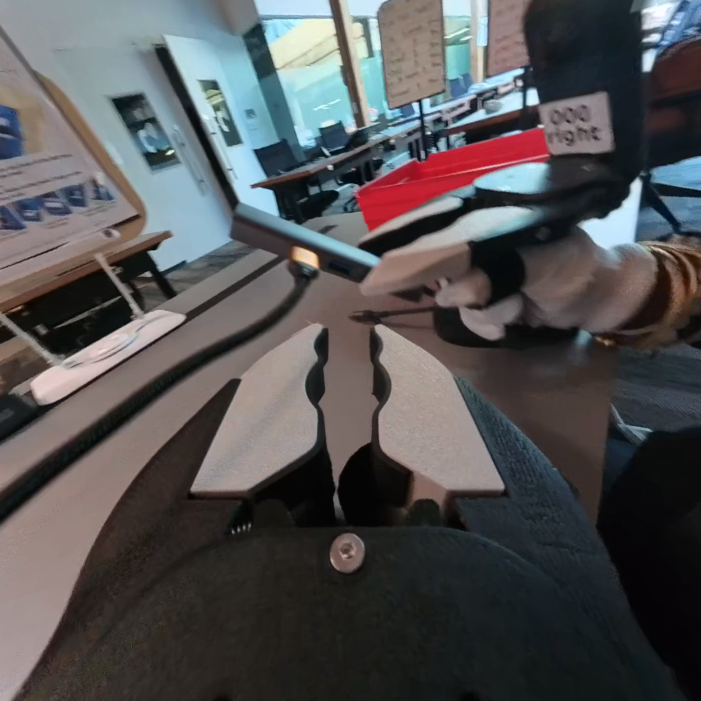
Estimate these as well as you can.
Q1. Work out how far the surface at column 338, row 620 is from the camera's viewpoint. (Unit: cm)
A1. 4.2

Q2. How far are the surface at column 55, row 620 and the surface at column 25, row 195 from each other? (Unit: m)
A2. 0.497

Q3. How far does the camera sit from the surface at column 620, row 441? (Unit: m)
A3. 0.259

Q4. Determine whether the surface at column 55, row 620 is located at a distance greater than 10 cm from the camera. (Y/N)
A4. Y

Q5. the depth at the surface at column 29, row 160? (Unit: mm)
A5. 394

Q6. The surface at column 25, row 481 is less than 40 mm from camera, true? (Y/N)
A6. N

